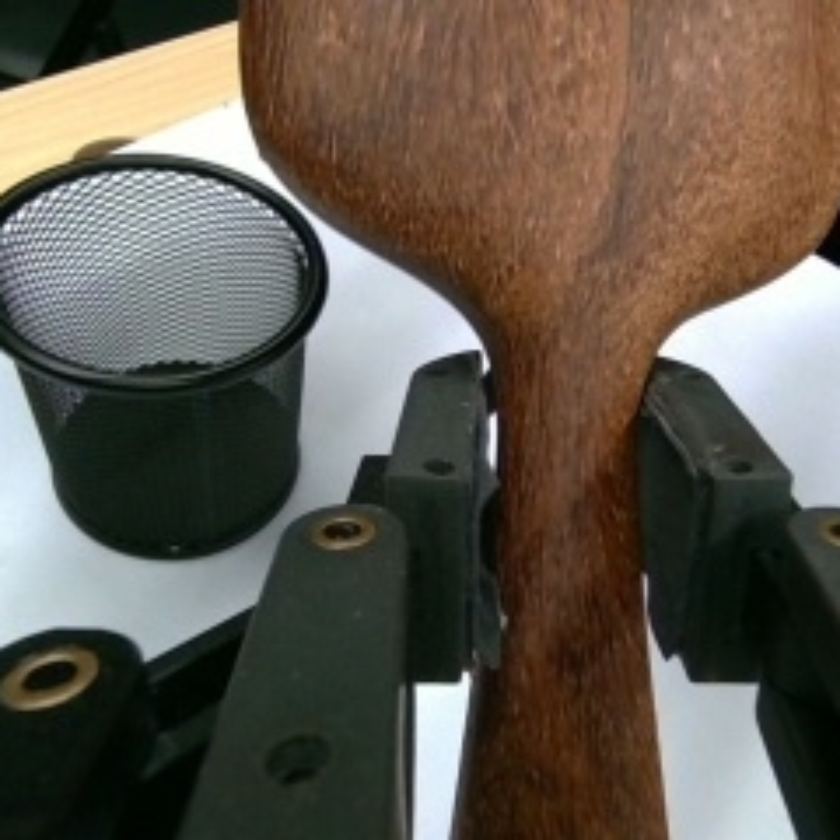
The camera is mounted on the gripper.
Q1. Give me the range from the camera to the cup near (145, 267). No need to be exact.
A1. Somewhere near 25 cm.

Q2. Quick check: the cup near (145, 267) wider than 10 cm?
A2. no

